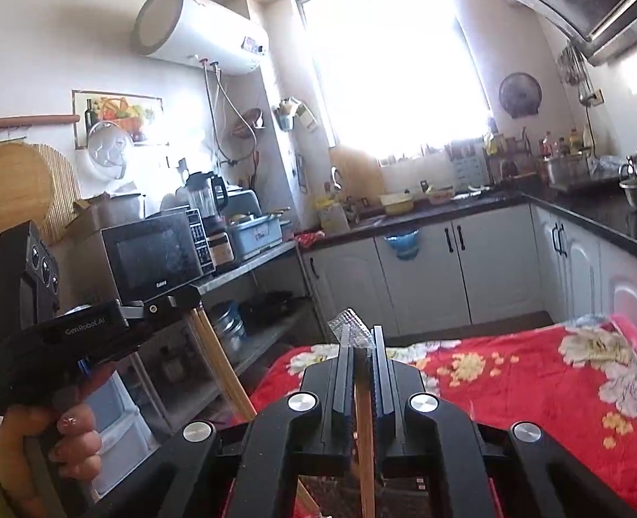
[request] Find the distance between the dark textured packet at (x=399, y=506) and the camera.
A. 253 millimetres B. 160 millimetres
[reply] A
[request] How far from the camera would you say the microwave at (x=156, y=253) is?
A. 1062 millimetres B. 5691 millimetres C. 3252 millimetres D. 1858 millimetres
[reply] A
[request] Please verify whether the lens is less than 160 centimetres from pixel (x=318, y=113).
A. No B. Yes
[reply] A
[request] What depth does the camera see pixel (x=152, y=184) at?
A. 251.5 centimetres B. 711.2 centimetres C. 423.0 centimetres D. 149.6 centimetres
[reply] D
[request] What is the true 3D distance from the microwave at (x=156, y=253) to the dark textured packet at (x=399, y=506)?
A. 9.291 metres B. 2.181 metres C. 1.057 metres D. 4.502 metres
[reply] C
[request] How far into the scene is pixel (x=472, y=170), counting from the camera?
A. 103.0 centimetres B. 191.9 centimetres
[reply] B
